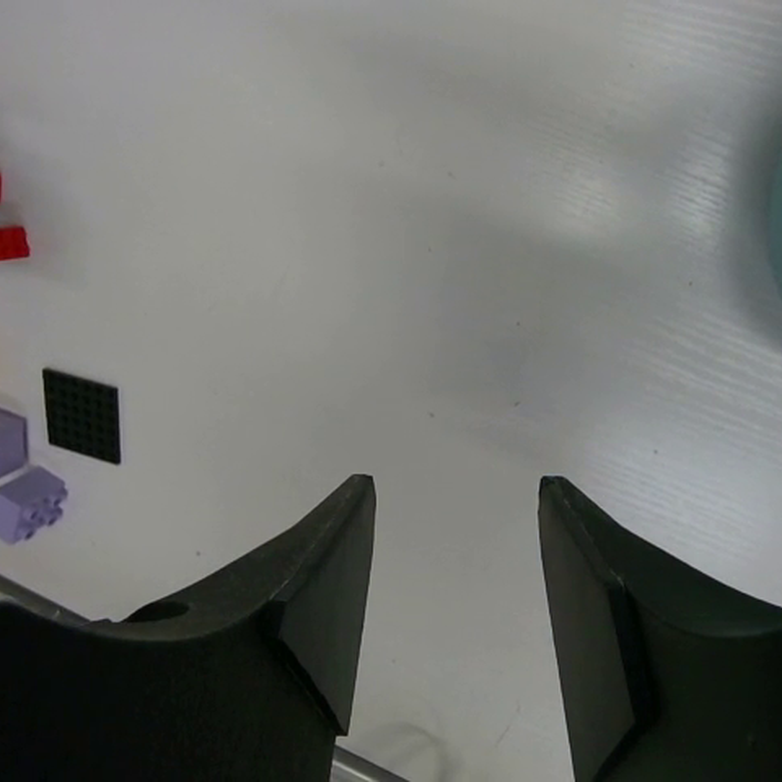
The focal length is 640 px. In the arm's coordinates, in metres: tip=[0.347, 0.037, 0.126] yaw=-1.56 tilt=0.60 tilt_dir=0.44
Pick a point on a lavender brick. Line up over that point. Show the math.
Lavender brick: pixel (25, 504)
Spot straight below the gripper: (545, 349)
Offset right in the picture ≈ -0.286 m
Offset up in the picture ≈ -0.100 m
Picture right, in the arm's axes = (cos(yaw), sin(yaw)) = (cos(-1.56), sin(-1.56)) = (0.011, -1.000)
Picture up, in the arm's axes = (-sin(yaw), cos(yaw)) = (1.000, 0.011)
Move = offset right · picture right + offset up · picture up = -0.286 · (0.011, -1.000) + (-0.100) · (1.000, 0.011) = (-0.103, 0.285) m
New position = tip + move = (0.347, 0.037) + (-0.103, 0.285) = (0.244, 0.322) m
Length of the move = √((-0.103)² + 0.285²) = 0.303 m
Lined up before moving (within 0.02 m)? 0.303 ≥ 0.02, so no
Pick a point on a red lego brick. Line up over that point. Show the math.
Red lego brick: pixel (4, 243)
Spot straight below the gripper: (545, 349)
Offset right in the picture ≈ -0.273 m
Offset up in the picture ≈ 0.042 m
Picture right, in the arm's axes = (cos(yaw), sin(yaw)) = (cos(-1.56), sin(-1.56)) = (0.011, -1.000)
Picture up, in the arm's axes = (-sin(yaw), cos(yaw)) = (1.000, 0.011)
Move = offset right · picture right + offset up · picture up = -0.273 · (0.011, -1.000) + 0.042 · (1.000, 0.011) = (0.039, 0.273) m
New position = tip + move = (0.347, 0.037) + (0.039, 0.273) = (0.386, 0.310) m
Length of the move = √(0.039² + 0.273²) = 0.276 m
Lined up before moving (within 0.02 m)? 0.276 ≥ 0.02, so no
